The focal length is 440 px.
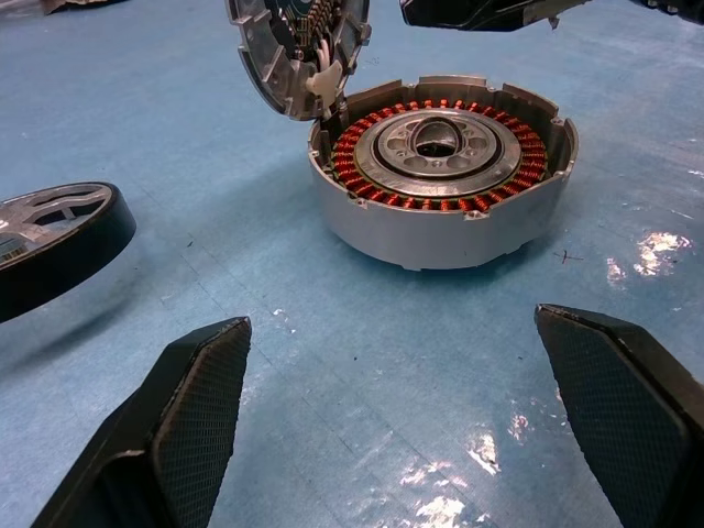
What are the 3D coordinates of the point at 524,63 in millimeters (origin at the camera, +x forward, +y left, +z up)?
(279, -112, 133)

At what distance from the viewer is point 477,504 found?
0.107 meters

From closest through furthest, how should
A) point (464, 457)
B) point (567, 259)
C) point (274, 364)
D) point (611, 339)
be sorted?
point (611, 339), point (464, 457), point (274, 364), point (567, 259)

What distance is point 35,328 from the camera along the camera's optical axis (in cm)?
15.3

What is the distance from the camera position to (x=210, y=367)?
8.0 centimetres

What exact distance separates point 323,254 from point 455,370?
0.067 metres

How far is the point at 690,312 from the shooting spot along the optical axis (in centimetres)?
14.1

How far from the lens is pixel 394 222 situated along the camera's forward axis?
5.37 inches

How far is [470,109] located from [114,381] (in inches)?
6.70

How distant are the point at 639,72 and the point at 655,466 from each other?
281mm

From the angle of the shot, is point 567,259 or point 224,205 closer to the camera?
point 567,259

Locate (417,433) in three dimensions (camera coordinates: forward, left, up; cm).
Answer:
(12.0, -1.8, -4.6)

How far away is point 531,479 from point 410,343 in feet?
0.163

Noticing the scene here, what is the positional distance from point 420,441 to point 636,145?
0.183 meters

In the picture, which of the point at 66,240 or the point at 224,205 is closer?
the point at 66,240

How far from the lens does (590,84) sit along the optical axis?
0.255 metres

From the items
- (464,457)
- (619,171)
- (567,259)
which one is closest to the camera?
(464,457)

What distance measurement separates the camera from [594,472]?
0.270ft

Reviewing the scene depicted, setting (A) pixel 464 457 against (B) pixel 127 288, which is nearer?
(A) pixel 464 457

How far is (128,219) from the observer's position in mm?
158

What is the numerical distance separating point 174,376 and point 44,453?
85 millimetres

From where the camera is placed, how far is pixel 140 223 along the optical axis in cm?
19.0

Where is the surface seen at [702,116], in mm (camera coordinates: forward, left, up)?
(223, -183, 79)
